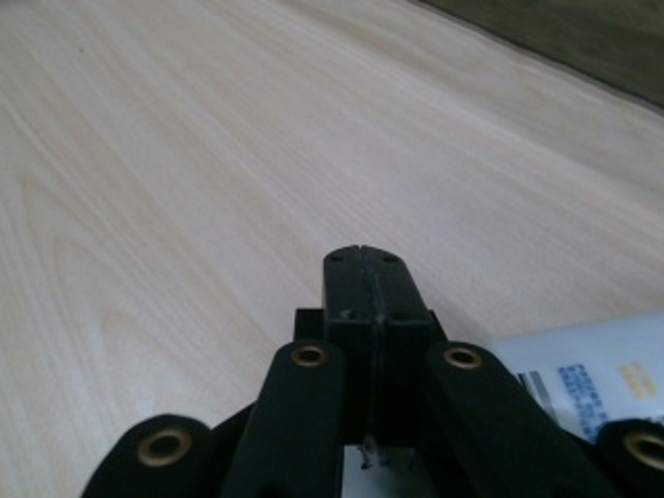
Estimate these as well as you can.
distance from camera to the spot at pixel 453,227: 0.147 m
camera-to-spot at pixel 146,368 distance: 0.138 m
the spot at pixel 177,241 camera distance: 0.160 m
closer to camera (the spot at pixel 347,258 vs the spot at pixel 594,264): The spot at pixel 347,258
distance from the spot at pixel 594,264 to the spot at pixel 530,216: 0.023 m
the spot at pixel 530,216/the spot at pixel 156,167 closer to camera: The spot at pixel 530,216
